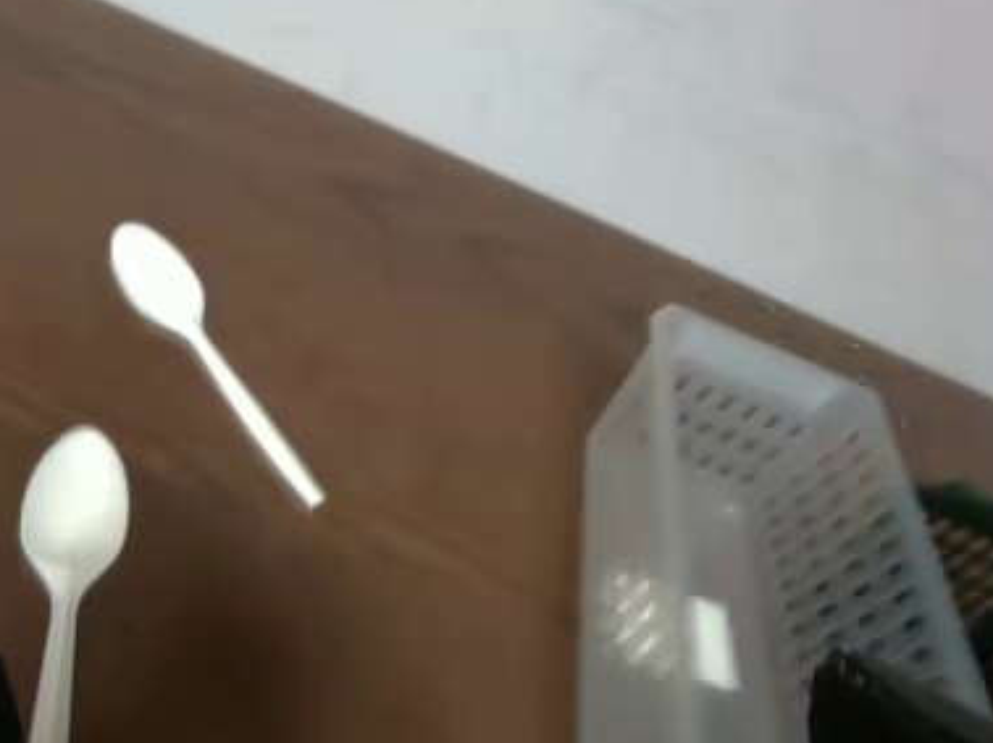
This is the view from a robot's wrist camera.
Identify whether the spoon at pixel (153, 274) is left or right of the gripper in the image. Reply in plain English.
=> Left!
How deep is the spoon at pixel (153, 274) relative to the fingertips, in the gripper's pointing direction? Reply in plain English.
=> 318 mm from the fingertips.
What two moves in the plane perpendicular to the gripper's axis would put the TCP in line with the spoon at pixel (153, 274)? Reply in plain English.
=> It's 119 mm to the left and 53 mm down.
